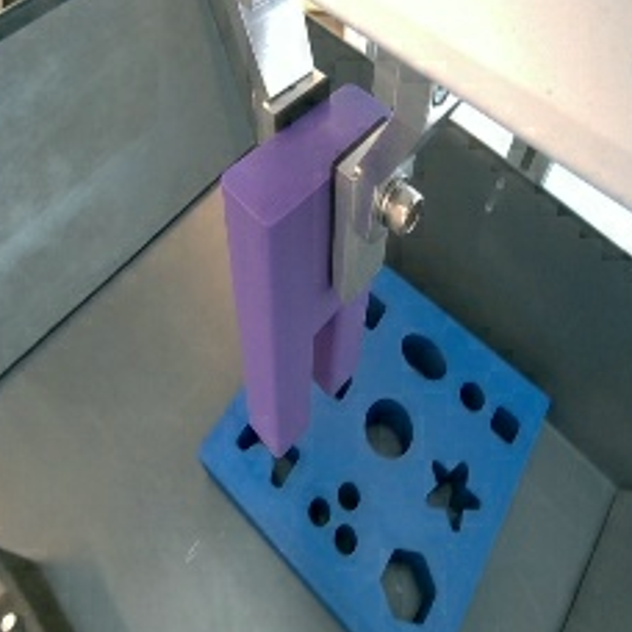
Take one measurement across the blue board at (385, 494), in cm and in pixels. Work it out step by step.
Physical span ≈ 24.2 cm
Endpoints: (297, 573), (519, 376)
Apparent span = √((519 - 297)² + (573 - 376)²) = 297 px
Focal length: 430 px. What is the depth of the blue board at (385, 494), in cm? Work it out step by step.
Depth = focal length · physical span / apparent span = 430 · 24.2 / 297 = 35.0 cm
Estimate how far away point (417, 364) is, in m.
0.452
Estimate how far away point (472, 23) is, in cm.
6.8
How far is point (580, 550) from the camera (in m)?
0.393
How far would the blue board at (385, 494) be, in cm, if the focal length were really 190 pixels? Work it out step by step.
Depth = focal length · physical span / apparent span = 190 · 24.2 / 297 = 15.5 cm
